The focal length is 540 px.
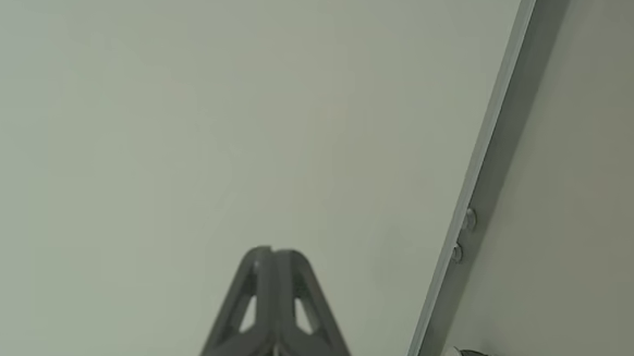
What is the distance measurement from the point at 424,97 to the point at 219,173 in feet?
0.966

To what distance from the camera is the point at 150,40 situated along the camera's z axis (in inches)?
25.13

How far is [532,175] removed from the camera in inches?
31.71

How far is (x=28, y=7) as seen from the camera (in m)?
0.591

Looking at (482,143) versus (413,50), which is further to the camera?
(482,143)

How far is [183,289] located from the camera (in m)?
0.812

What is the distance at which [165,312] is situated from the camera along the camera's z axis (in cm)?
82.7

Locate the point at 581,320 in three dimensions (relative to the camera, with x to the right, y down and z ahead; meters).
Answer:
(0.329, 0.180, 0.696)

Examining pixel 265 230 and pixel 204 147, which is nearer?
pixel 204 147

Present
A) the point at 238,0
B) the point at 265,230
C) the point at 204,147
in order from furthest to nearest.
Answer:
the point at 265,230, the point at 204,147, the point at 238,0

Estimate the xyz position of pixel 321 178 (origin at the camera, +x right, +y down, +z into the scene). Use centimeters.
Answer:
(0.6, 0.1, 77.5)

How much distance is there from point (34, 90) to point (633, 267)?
2.379 feet

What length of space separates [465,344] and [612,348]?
0.329m

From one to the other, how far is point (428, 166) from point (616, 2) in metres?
0.292

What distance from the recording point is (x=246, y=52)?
67.1 centimetres

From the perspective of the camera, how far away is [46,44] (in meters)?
0.612

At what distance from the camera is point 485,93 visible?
0.761 m

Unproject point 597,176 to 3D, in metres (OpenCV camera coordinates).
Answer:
(0.335, 0.000, 0.684)

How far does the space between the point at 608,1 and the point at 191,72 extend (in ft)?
1.653

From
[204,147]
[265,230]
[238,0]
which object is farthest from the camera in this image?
[265,230]

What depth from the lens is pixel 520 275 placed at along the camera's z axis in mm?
816

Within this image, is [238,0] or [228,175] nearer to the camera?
[238,0]

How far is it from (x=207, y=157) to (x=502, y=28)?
0.414 metres
